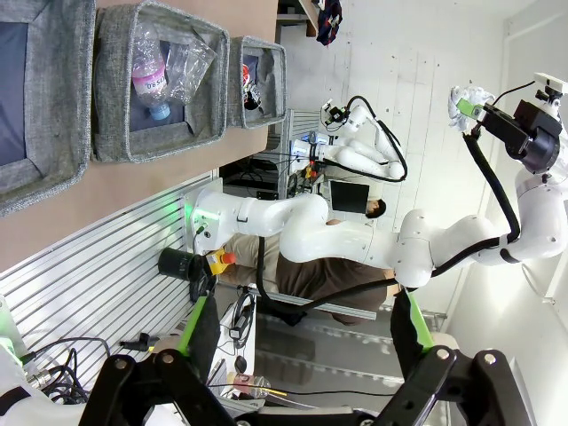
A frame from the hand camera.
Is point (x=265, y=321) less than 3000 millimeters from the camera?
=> Nope.
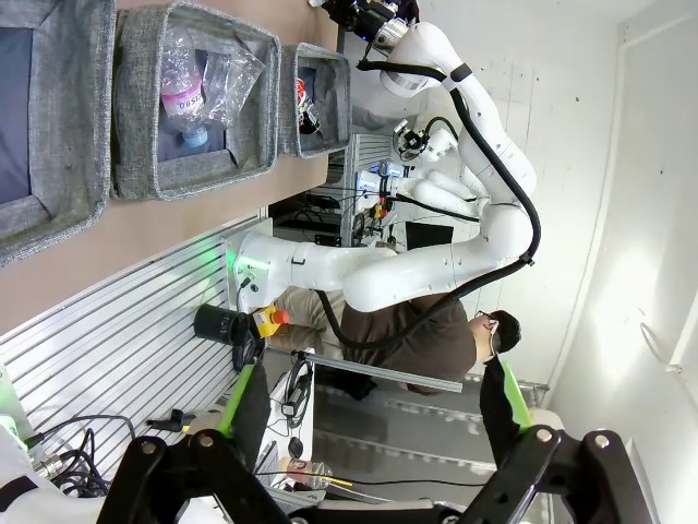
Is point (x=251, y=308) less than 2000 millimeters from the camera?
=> Yep.
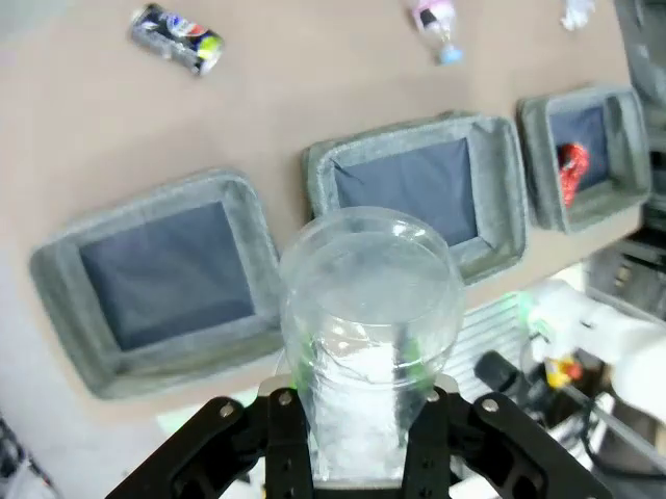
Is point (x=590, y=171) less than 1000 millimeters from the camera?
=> Yep.
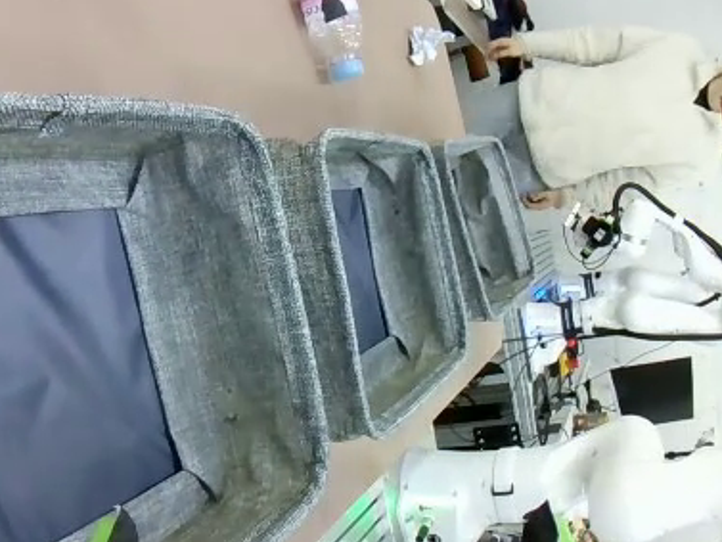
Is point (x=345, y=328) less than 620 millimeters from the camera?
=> Yep.
